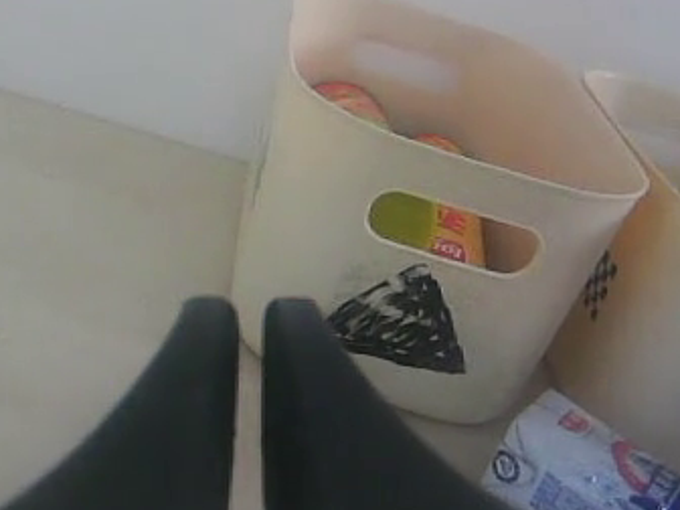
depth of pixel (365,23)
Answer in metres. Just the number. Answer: 0.632
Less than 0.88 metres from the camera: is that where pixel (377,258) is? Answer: Yes.
